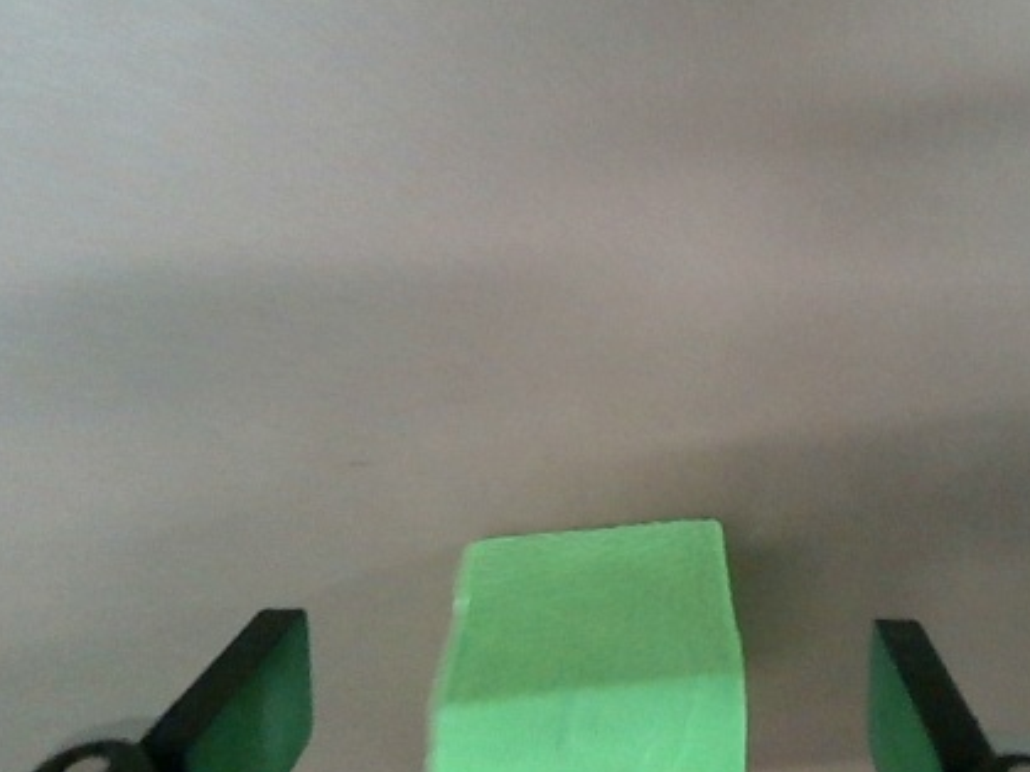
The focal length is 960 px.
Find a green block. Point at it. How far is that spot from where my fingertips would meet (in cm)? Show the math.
Where the fingertips would meet: pixel (591, 665), depth: about 16.4 cm
Green block: pixel (591, 706), depth: about 16.8 cm
Forward = object depth - fingertip depth = 16.8 - 16.4 = 0.4 cm
Right of the fingertips: about 0.0 cm
Down from the fingertips: about 0.9 cm
Distance = sqrt(forward^2 + right^2 + down^2) = sqrt(0.4^2 + 0.0^2 + 0.9^2) = 1.0 cm
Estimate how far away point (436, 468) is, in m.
0.223
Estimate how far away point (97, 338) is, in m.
0.216
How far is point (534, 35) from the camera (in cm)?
19.9
